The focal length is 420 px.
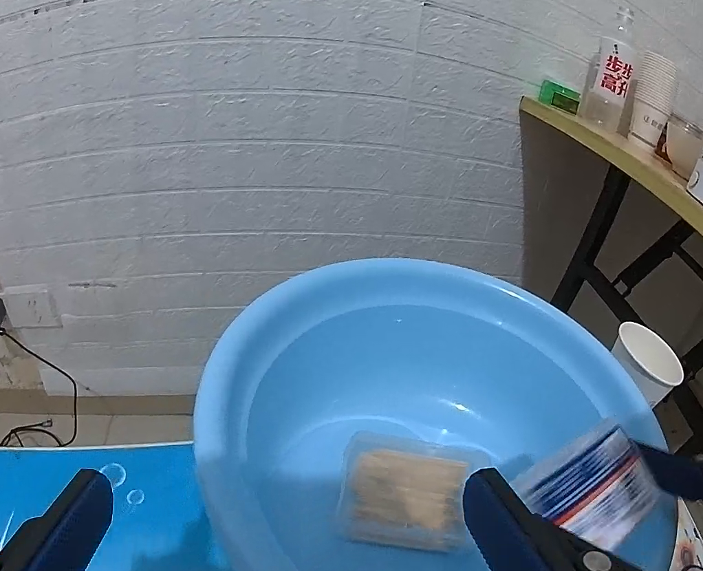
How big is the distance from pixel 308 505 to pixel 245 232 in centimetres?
51.5

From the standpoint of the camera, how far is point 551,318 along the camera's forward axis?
27.1 centimetres

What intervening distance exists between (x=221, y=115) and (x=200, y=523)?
0.52m

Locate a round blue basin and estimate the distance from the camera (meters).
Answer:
[289,365], 0.237 meters

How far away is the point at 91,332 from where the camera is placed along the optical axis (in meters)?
0.70

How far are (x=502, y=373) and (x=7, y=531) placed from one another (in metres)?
0.35

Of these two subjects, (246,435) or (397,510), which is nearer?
(246,435)

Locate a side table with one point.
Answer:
(699, 212)

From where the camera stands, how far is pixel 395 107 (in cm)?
59.4

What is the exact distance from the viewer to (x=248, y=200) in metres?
0.63

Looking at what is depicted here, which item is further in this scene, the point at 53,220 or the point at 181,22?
the point at 53,220

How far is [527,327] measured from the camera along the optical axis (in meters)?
0.28

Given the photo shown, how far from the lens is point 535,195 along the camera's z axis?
2.403 feet

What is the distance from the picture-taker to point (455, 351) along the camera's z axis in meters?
0.29

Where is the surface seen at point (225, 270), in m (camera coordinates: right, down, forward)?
(-0.212, -0.028, 0.695)

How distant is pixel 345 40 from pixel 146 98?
283 mm

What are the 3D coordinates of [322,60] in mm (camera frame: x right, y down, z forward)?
(-29, -315, 531)

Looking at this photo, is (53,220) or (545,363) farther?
(53,220)

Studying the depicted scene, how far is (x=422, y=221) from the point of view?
2.370 ft
